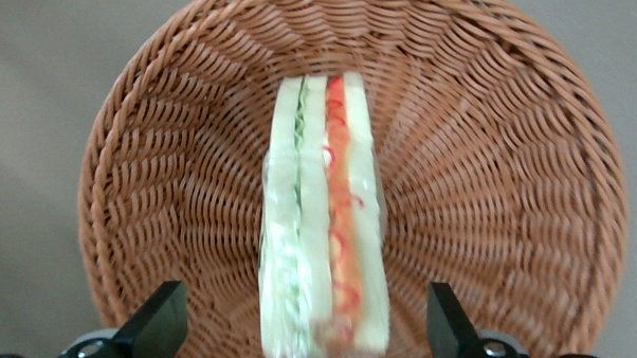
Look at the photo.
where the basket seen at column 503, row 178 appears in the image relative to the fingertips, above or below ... Above.
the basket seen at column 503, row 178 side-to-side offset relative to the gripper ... Right: 11cm.
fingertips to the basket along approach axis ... 9cm.
